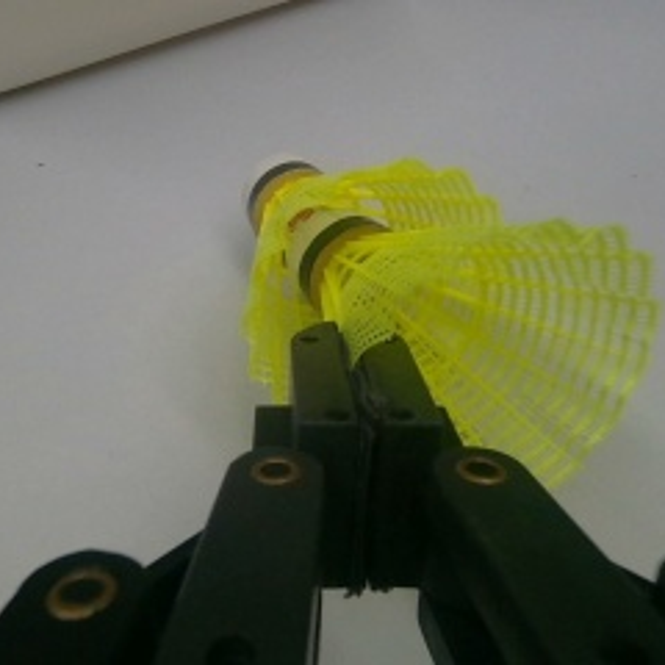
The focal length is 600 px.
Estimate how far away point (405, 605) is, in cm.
12.3
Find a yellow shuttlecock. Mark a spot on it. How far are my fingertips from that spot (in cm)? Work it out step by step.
Where the fingertips would meet: pixel (340, 367), depth ≈ 11.2 cm
Yellow shuttlecock: pixel (480, 333), depth ≈ 15.7 cm
Forward = object depth − fingertip depth = 15.7 − 11.2 = 4.5 cm
Right of the fingertips ≈ 4.0 cm
Down from the fingertips ≈ -0.6 cm
Total distance = √(forward² + right² + down²) = √(4.5² + 4.0² + (-0.6)²) = 6.1 cm
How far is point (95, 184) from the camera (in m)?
0.214
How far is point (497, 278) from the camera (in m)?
0.156
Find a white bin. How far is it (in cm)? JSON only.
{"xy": [67, 42], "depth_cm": 24.2}
